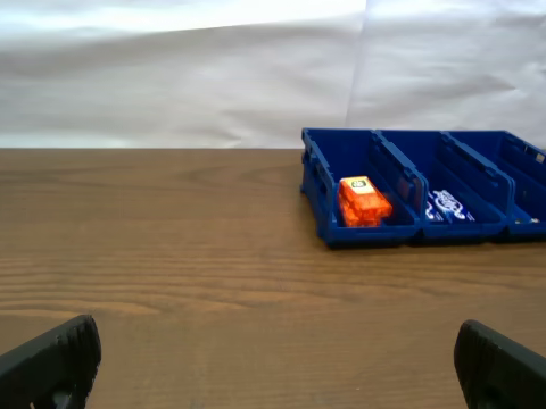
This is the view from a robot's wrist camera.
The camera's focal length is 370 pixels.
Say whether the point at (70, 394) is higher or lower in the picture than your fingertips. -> lower
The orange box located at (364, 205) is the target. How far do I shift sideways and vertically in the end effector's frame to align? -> 8.3 centimetres right / 10.3 centimetres down
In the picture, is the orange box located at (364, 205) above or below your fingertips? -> above
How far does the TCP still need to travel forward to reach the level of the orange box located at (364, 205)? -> 29.1 centimetres
